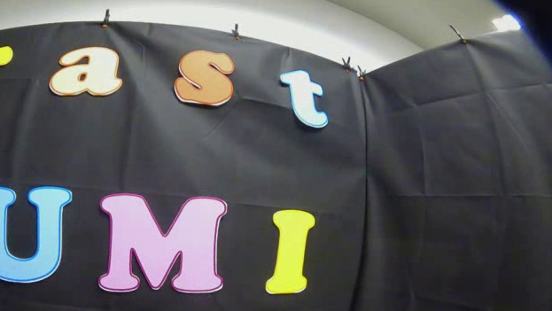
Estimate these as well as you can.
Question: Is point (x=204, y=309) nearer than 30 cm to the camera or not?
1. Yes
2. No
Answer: 2

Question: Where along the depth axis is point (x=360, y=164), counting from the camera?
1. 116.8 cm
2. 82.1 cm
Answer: 1

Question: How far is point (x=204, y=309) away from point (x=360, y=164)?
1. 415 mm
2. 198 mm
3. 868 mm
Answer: 3

